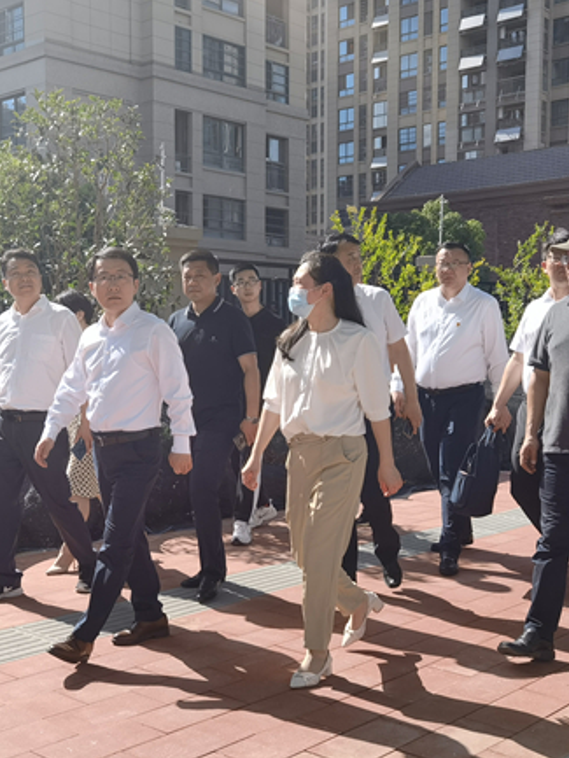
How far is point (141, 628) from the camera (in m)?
4.527
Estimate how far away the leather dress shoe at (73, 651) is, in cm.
402.1
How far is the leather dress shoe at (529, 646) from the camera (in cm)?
411.8
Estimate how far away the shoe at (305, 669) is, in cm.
385.2
